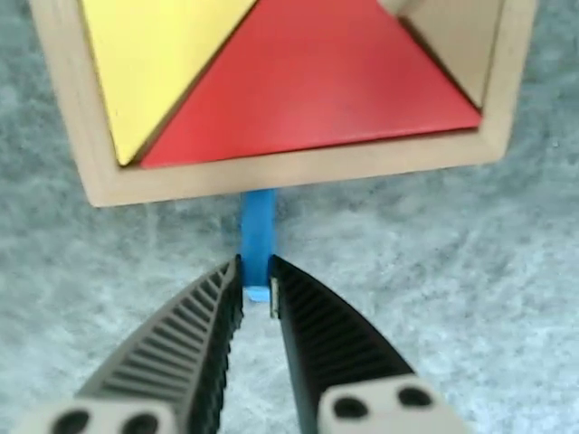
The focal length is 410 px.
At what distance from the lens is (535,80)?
0.127 m

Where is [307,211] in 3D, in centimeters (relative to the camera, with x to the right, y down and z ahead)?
(0.6, -0.3, 13.4)

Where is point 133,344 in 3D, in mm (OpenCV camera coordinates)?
(-34, 27, 89)

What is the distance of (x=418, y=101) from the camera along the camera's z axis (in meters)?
0.115

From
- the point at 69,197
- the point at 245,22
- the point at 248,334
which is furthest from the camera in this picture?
the point at 248,334

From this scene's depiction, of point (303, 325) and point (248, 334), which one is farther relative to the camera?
point (248, 334)

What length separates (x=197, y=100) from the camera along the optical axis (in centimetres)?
10.5

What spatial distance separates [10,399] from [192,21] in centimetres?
15.0

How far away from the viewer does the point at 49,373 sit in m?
0.148

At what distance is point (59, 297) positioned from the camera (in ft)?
0.442

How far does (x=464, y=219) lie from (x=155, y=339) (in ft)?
0.362

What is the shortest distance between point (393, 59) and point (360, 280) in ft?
0.255

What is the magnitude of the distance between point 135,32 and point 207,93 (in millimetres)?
21

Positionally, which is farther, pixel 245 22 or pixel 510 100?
pixel 510 100

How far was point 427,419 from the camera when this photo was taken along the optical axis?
0.227 feet

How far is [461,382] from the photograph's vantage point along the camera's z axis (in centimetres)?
18.7

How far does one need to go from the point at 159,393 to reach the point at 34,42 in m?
0.090

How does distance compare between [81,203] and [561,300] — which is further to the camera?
[561,300]

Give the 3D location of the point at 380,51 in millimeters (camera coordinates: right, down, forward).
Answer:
(24, -44, 107)

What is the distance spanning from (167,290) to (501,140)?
11.8cm

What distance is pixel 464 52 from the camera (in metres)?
0.112

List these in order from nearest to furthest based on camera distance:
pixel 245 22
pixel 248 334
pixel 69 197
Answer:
pixel 245 22
pixel 69 197
pixel 248 334

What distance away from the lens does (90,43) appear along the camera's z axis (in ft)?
0.313
